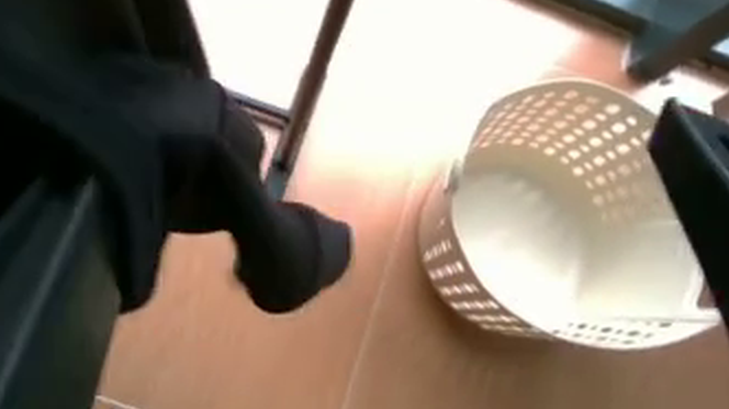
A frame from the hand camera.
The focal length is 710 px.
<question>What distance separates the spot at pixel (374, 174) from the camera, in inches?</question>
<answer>49.8 inches.</answer>
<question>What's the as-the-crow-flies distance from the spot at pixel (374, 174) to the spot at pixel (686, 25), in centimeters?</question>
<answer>60.9 centimeters.</answer>
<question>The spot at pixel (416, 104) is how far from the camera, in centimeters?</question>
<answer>130.4 centimeters.</answer>
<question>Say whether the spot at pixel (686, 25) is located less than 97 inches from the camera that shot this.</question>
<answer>Yes.</answer>
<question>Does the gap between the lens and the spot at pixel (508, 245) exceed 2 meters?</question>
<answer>No.</answer>
